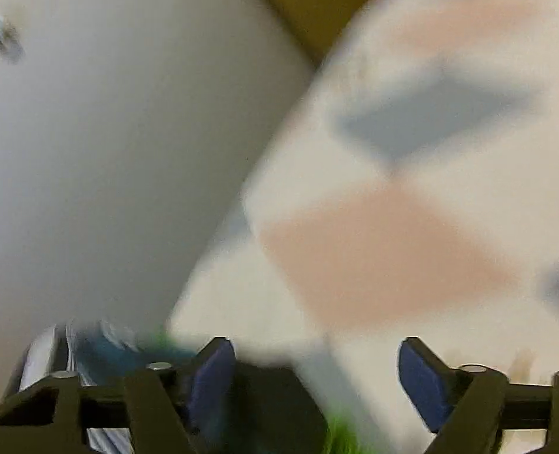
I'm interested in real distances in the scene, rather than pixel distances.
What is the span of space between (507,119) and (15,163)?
1.083 m

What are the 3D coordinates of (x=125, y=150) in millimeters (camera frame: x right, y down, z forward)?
(-426, -214, 1156)

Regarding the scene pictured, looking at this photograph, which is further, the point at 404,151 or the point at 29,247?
the point at 29,247

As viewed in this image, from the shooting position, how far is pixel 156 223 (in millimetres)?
1217

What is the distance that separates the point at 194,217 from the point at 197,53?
0.508 metres

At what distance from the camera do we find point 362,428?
9.07 inches

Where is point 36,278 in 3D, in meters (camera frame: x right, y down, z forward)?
(-0.630, 0.124, 1.008)

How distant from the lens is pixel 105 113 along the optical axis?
1114 millimetres

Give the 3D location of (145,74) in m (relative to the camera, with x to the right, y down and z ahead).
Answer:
(-0.390, -0.438, 1.177)

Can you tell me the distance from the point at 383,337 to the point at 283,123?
1.272 meters

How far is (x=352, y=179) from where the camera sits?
0.376 m

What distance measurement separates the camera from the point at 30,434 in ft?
0.190

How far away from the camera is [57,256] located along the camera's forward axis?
1044mm

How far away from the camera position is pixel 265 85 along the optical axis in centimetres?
142.8

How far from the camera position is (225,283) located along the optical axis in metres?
0.402

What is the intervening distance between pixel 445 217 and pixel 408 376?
19.8 cm

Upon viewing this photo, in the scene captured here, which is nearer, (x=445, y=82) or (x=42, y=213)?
(x=445, y=82)

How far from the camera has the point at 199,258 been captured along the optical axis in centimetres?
130.1

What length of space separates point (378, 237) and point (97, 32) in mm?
1110

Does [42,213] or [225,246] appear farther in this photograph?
[42,213]

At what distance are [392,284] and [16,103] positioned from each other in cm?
107.5

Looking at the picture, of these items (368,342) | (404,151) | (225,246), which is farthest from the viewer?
(225,246)

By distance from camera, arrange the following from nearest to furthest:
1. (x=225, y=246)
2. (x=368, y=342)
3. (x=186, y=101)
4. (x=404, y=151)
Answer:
(x=368, y=342) → (x=404, y=151) → (x=225, y=246) → (x=186, y=101)
